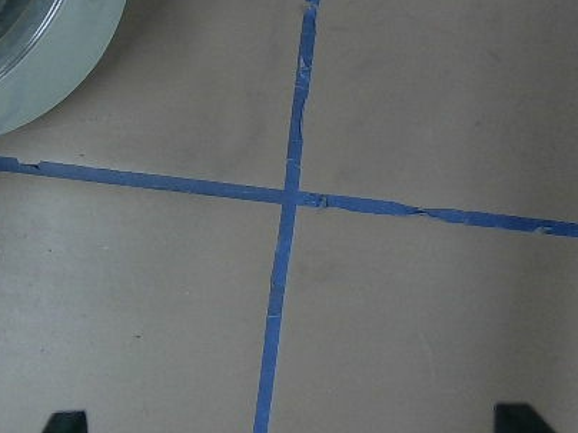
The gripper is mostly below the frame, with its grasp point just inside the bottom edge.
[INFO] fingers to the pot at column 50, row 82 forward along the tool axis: 223 mm
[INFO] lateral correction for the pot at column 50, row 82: left
